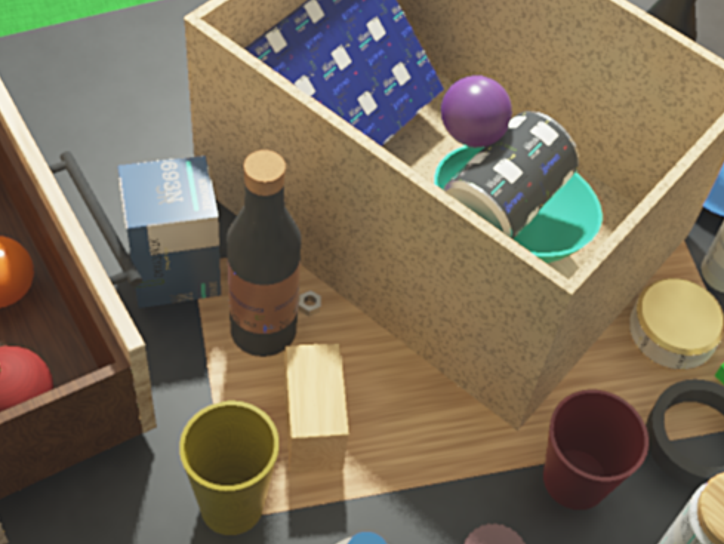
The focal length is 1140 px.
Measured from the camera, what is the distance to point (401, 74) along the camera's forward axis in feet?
3.72

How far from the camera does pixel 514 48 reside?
114.3 centimetres

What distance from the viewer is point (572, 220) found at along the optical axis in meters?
1.05

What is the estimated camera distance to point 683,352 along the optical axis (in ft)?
3.38

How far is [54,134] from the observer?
45.84 inches

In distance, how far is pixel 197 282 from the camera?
3.418 ft

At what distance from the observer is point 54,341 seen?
100.7 cm

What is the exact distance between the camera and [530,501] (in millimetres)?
973

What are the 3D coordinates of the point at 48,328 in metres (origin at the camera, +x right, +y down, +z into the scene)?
(-0.270, 0.048, 1.014)

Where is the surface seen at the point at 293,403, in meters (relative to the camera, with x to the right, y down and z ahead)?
(-0.054, 0.106, 0.936)

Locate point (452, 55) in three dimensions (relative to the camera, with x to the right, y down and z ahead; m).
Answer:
(0.097, -0.232, 1.217)

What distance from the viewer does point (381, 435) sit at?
999 mm
